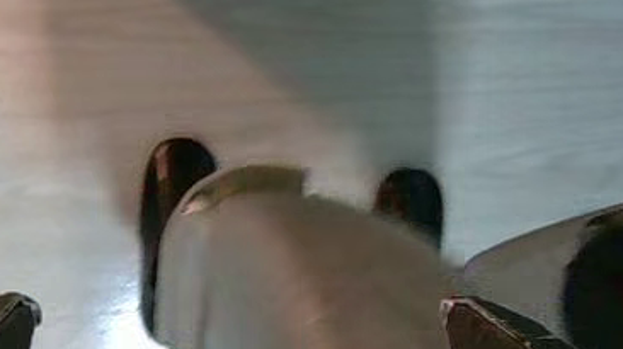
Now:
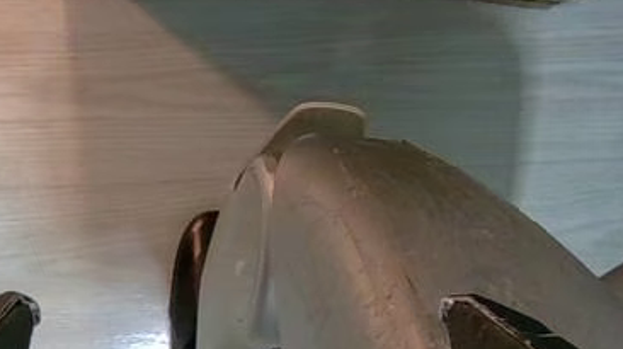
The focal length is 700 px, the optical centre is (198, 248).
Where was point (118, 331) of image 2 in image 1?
[92, 251]
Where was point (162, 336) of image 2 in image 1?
[133, 255]
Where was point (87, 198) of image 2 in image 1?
[61, 126]
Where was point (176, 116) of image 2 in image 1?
[143, 48]
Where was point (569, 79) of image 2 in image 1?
[514, 11]
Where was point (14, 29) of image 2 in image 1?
out of view
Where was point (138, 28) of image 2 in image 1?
out of view
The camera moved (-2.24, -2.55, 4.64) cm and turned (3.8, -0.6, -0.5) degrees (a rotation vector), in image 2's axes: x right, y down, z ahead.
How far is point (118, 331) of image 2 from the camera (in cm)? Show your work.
In image 1: (92, 251)
Lens distortion: small
Without the rotation = (92, 251) rotated by (-3.8, 0.6, 0.5) degrees = (99, 297)
Shift in y = 297 − 331 = -34 px
Pixels from centre = 297 − 248 = 49 px
Depth = (focal length × move down − pixels from centre × move ahead) / shift = (700 × (-2.55) − 49 × 4.64) / (-34) = (-1785 − 227.36) / (-34) = -2012.36 / (-34) = 59.2 cm
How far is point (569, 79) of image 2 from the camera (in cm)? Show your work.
In image 1: (514, 11)
Lens distortion: small
Without the rotation = (514, 11) rotated by (-3.8, 0.6, 0.5) degrees = (518, 63)
Shift in x = 518 − 569 = -51 px
Pixels from centre = 518 − 198 = 320 px
Depth = (focal length × move right − pixels from centre × move ahead) / shift = (700 × (-2.24) − 320 × 4.64) / (-51) = (-1568 − 1484.8) / (-51) = -3052.8 / (-51) = 59.9 cm
